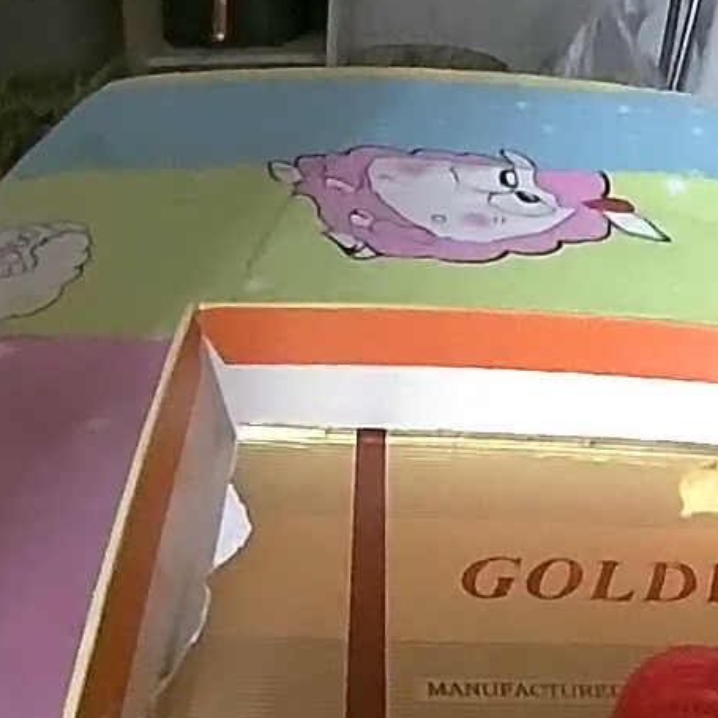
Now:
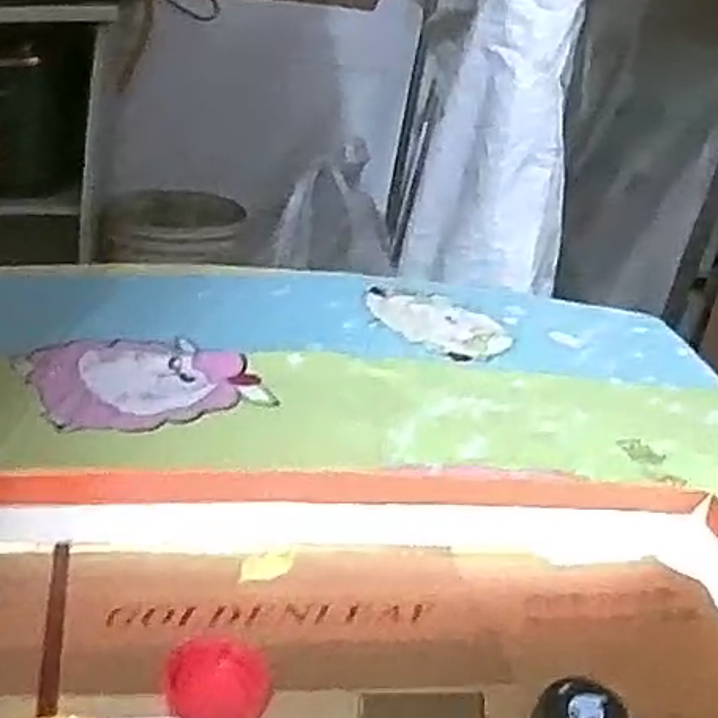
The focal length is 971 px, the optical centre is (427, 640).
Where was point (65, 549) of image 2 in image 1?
[377, 440]
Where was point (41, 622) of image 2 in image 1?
[344, 579]
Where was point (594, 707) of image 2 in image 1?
out of view
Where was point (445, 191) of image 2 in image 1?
out of view
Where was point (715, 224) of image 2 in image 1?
out of view
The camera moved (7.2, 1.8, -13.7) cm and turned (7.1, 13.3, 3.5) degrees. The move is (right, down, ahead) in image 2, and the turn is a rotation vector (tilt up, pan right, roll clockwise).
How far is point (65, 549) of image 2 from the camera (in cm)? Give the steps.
In image 1: (377, 440)
Lens distortion: too large to triangulate
Estimated depth ≈ 33.7 cm
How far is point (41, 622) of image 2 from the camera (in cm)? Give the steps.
In image 1: (344, 579)
Lens distortion: too large to triangulate
Estimated depth ≈ 30.3 cm
